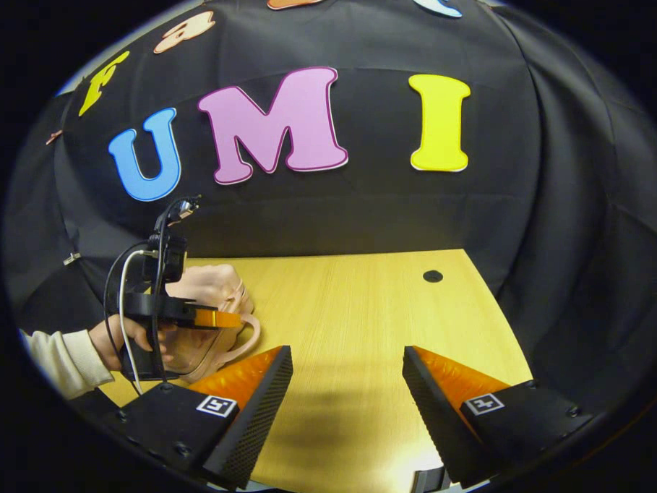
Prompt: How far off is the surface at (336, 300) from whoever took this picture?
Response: 0.563 m

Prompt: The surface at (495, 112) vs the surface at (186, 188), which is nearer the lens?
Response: the surface at (495, 112)

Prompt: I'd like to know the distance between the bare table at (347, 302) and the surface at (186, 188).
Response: 0.589 m

